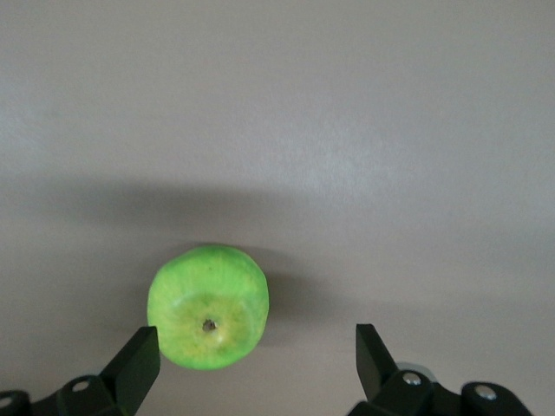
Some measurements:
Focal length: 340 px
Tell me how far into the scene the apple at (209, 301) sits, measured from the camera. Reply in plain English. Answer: The distance between the camera and the apple at (209, 301) comes out to 19.5 cm.
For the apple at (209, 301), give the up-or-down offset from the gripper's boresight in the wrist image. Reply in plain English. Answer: From the hand camera's perspective, the apple at (209, 301) is offset from the gripper centerline by 0.3 cm up.
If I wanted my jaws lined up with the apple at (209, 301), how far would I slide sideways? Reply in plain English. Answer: The lateral offset of the apple at (209, 301) from the gripper fingertips is 3.0 cm left.
